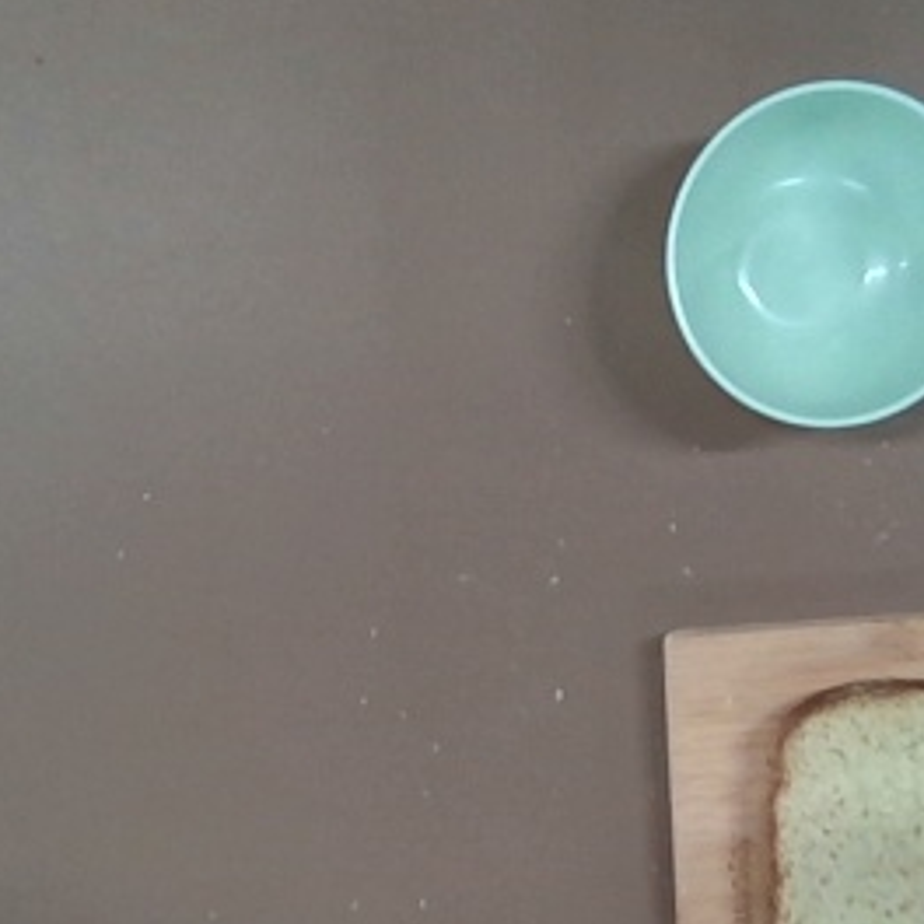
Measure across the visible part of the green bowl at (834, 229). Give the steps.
True size: about 12.1 cm
Edge pixels: (833, 82), (833, 425)
Size in the image = 425 - 82 = 343 px
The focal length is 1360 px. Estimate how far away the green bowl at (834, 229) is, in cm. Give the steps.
Depth = focal length * true size / size in the image = 1360 * 12.1 / 343 = 48.0 cm
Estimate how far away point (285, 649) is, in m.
0.564
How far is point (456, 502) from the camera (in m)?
0.553
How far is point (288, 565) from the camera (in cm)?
55.7
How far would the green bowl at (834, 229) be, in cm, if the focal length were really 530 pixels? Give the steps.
Depth = focal length * true size / size in the image = 530 * 12.1 / 343 = 18.7 cm
